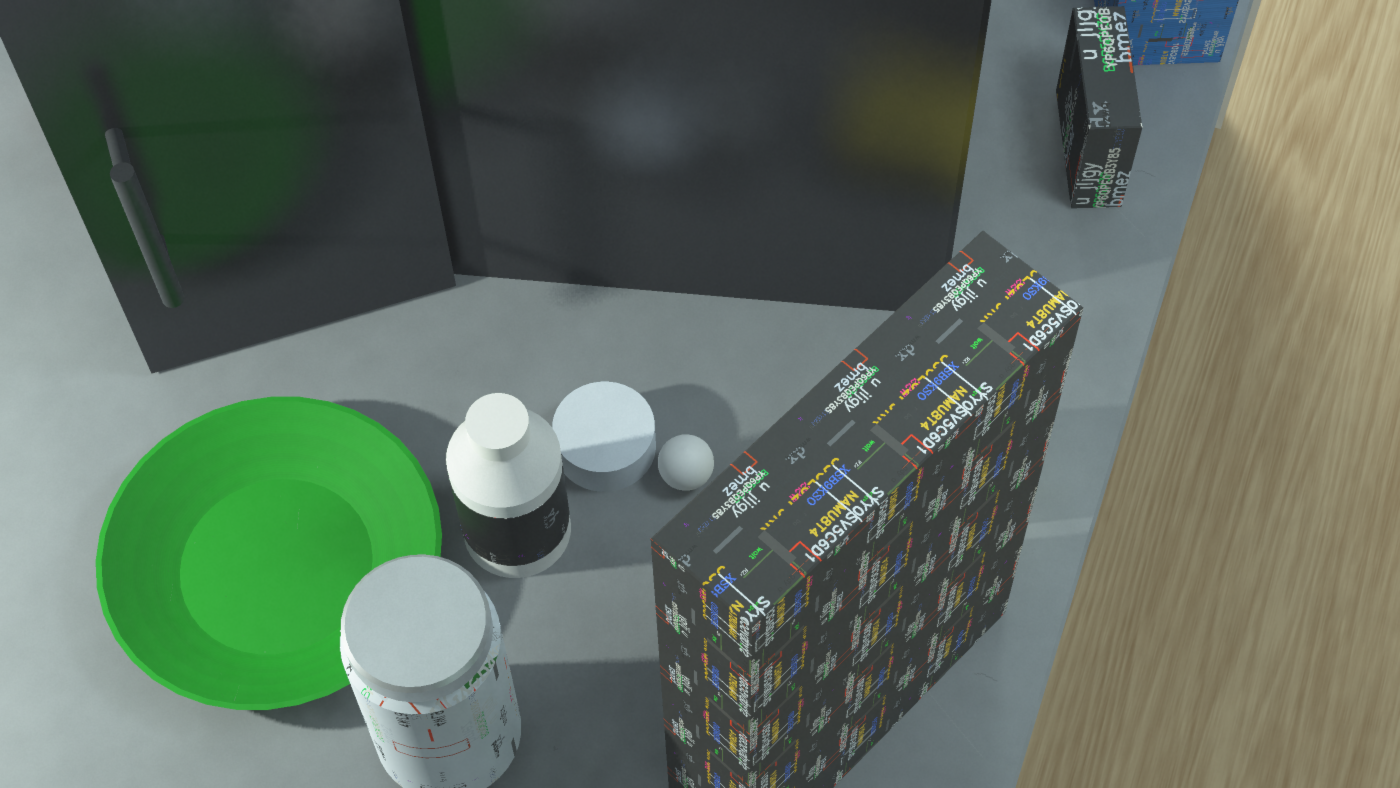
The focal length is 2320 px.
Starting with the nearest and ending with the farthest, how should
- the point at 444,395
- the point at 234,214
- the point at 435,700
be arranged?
the point at 435,700, the point at 234,214, the point at 444,395

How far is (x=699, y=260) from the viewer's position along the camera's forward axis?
1233 mm

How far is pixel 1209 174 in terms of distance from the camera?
87.15 inches

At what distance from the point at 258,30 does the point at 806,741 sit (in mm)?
399

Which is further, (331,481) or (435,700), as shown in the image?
(331,481)

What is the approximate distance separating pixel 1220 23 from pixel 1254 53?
1.020 meters

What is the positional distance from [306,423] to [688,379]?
0.665 ft

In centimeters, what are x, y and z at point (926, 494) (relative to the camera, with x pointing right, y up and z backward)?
(8.9, -3.9, -90.9)

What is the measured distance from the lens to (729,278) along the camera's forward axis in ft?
4.086

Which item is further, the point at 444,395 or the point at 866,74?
the point at 444,395

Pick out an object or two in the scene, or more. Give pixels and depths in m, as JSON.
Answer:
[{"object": "box", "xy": [1098, 107], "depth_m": 1.226}, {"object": "jar", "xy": [431, 674], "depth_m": 1.007}]

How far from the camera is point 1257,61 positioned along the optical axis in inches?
89.66

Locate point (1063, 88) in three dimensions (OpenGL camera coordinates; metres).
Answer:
(0.204, 0.171, -1.299)

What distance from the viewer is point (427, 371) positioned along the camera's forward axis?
124.2cm

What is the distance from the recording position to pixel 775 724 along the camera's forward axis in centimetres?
96.1

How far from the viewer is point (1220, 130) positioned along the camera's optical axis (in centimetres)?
223.8

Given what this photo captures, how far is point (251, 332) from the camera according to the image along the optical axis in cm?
123.8

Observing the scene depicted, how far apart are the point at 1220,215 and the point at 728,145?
1.159 meters
